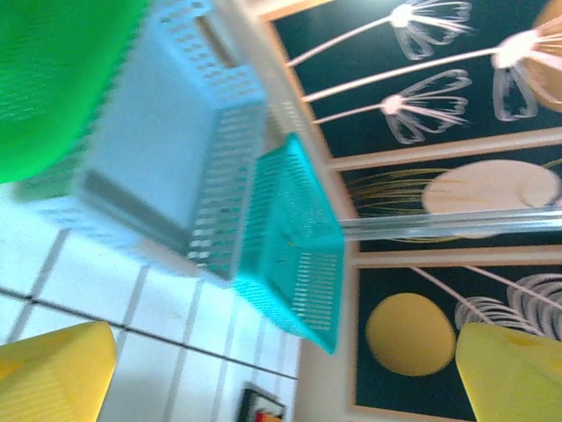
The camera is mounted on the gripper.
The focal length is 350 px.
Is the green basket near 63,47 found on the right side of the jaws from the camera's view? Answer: No.
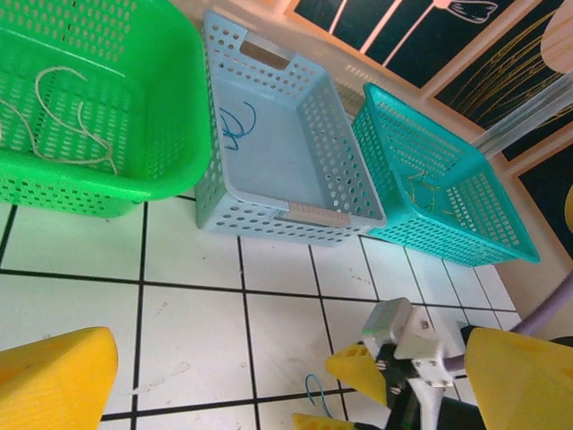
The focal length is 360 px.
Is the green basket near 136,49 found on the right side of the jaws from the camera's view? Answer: No.
